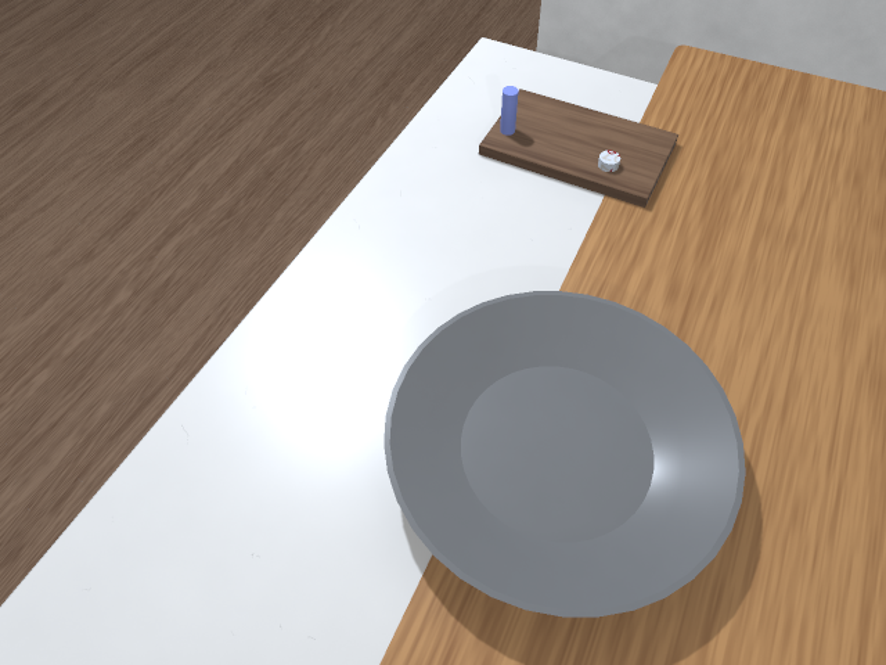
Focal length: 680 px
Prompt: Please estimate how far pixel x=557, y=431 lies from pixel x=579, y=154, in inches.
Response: 9

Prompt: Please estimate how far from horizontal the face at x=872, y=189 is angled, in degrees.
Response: 0

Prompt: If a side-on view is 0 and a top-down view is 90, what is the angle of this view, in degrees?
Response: 55

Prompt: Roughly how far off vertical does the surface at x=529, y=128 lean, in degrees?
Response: 90

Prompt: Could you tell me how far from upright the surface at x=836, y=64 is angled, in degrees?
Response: 0

